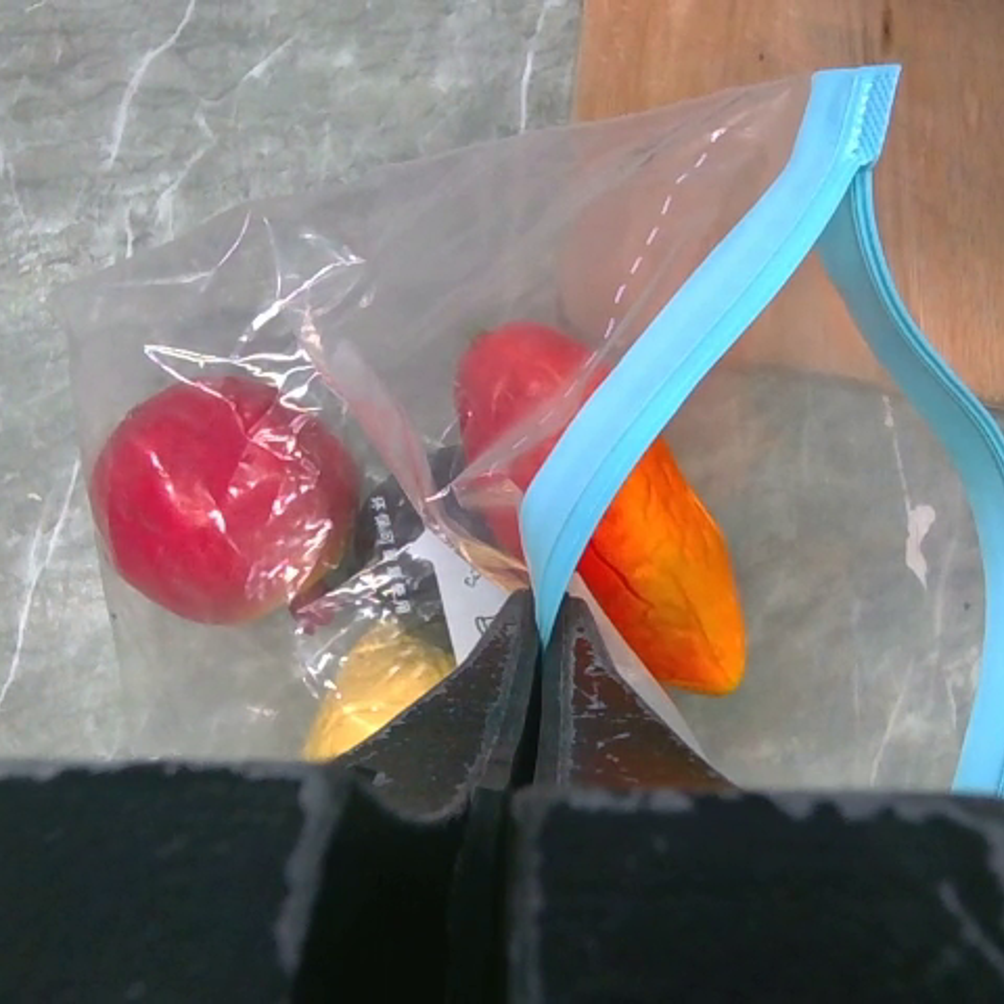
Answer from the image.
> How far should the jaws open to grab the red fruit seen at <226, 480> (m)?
approximately 0.070 metres
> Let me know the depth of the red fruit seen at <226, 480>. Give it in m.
approximately 0.251 metres
